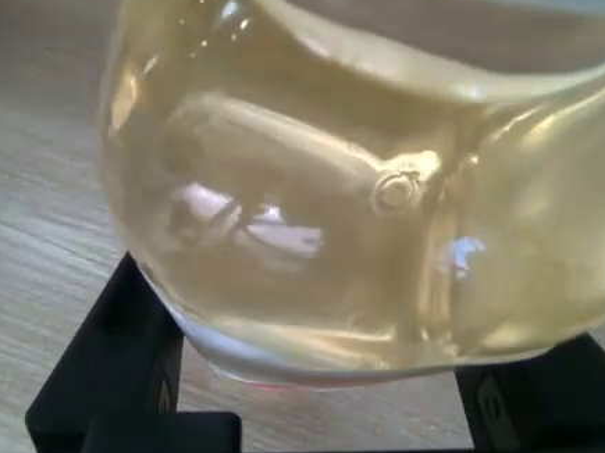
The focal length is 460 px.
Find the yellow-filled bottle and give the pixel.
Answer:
(376,178)

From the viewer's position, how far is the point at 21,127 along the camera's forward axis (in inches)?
9.07

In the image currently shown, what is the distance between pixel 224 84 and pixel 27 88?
0.392ft

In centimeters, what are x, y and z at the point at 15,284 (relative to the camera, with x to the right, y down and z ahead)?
(-12.9, 2.6, 19.3)

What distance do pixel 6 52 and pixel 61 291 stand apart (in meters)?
0.161

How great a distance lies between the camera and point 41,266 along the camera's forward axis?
19.9 centimetres

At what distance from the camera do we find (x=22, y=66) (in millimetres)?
249

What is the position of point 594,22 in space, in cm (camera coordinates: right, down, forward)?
(17.7, -12.4, 28.5)

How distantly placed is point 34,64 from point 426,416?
278 mm

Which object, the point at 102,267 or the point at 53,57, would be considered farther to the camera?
the point at 53,57

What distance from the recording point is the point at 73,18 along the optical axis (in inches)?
10.64

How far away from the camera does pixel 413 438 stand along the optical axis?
0.189 metres

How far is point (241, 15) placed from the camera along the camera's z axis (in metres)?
0.244

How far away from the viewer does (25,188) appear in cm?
21.5

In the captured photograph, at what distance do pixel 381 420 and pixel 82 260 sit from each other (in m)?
0.149

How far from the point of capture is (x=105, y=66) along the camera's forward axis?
0.839 feet
